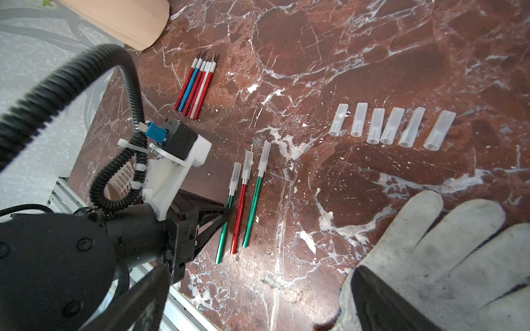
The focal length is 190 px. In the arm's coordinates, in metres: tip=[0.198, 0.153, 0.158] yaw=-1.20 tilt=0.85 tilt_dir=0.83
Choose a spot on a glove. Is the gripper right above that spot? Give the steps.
Glove: pixel (447, 251)
Going straight down, the gripper lands at: (315, 245)
Error right in the image ~ 0.119 m
Error up in the image ~ 0.001 m
Image right, in the arm's axes = (cos(yaw), sin(yaw)) = (cos(-1.20), sin(-1.20)) = (0.362, -0.932)
Image up, in the arm's axes = (-sin(yaw), cos(yaw)) = (0.932, 0.362)
Move = error right * image right + error up * image up = 0.119 * (0.362, -0.932) + 0.001 * (0.932, 0.362) = (0.044, -0.111) m
Target = tip + move = (0.198, 0.153) + (0.044, -0.111) = (0.242, 0.042) m
Distance to move = sqrt(0.044**2 + (-0.111)**2) = 0.119 m
Lined up (within 0.02 m)? 0.119 >= 0.02, so no
